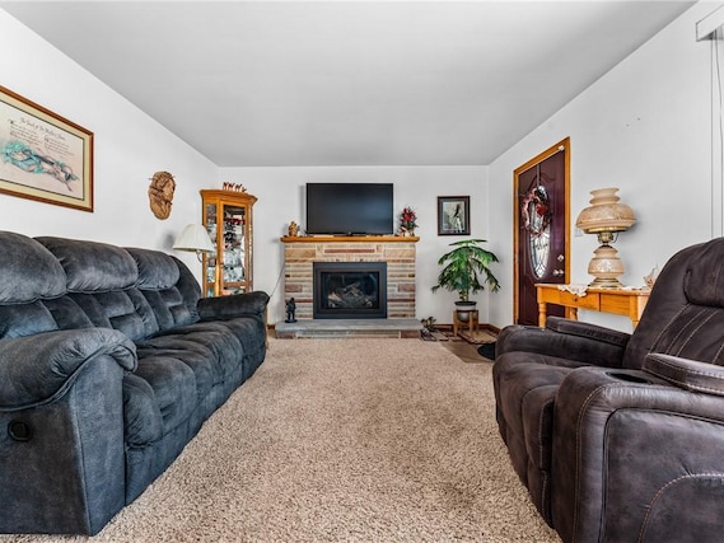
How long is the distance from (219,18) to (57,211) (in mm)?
1716

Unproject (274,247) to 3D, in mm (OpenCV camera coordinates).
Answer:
(-1305, -357, 5303)

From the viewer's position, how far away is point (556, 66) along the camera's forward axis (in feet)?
8.92

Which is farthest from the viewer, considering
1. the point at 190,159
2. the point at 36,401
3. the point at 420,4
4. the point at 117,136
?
the point at 190,159

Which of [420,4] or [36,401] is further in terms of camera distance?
[420,4]

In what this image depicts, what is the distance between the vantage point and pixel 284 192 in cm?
528

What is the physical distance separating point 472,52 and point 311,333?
348cm

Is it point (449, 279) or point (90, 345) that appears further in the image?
point (449, 279)

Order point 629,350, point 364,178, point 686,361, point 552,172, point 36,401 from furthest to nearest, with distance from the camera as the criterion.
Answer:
point 364,178 > point 552,172 > point 629,350 > point 36,401 > point 686,361

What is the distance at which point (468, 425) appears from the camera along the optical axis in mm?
2065

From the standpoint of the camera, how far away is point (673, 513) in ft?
2.92

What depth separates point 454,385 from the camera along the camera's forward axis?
2743 mm

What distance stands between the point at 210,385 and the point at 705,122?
318cm

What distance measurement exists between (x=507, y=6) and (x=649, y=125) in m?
1.30

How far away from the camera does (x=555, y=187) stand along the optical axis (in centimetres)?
368

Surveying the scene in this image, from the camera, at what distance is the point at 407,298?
5.12 metres

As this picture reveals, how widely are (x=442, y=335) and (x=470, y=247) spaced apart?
1253 mm

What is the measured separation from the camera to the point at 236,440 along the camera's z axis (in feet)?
6.14

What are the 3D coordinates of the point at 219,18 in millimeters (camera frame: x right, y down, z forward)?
(-847, -1500, 2117)

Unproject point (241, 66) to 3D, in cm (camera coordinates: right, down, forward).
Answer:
(-89, -151, 264)

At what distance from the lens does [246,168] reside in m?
5.29

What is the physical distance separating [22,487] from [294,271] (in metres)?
3.99

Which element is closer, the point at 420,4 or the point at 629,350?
the point at 629,350
